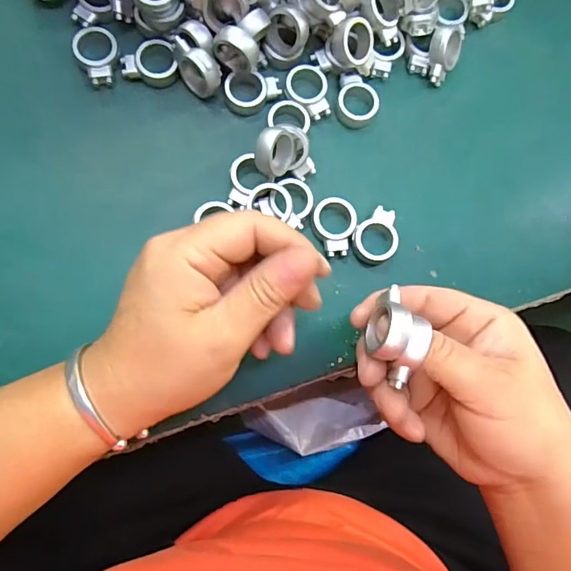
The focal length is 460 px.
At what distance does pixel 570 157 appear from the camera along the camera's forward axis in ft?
1.02

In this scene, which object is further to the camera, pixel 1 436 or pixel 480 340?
pixel 480 340

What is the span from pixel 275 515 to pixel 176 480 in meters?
0.11

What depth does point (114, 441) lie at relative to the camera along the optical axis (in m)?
0.19

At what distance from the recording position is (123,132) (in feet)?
0.90

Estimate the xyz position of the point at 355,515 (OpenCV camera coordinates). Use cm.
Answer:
(5.4, 17.8, 35.6)

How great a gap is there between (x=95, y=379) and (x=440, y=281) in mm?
202

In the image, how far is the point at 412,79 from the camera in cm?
30.4

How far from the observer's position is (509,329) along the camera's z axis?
22.2cm

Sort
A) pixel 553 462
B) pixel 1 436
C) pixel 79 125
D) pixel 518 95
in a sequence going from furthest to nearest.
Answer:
1. pixel 518 95
2. pixel 79 125
3. pixel 553 462
4. pixel 1 436

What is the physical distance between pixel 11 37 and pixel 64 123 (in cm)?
6.4

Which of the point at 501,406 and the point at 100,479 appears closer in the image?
the point at 501,406

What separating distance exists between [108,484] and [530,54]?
45.3 cm

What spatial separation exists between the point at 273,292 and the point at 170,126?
145 mm

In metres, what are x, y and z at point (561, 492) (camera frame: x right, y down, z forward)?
(0.124, 0.093, 0.210)

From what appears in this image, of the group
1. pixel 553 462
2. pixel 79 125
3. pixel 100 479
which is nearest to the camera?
pixel 553 462

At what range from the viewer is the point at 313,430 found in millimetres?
502

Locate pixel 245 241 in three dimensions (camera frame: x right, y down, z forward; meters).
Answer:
(-0.017, -0.018, 0.190)

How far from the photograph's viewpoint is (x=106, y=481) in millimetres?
374

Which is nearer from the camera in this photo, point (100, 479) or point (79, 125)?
point (79, 125)

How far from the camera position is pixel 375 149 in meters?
0.29

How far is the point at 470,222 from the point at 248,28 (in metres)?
0.18

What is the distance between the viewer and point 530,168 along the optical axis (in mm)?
307
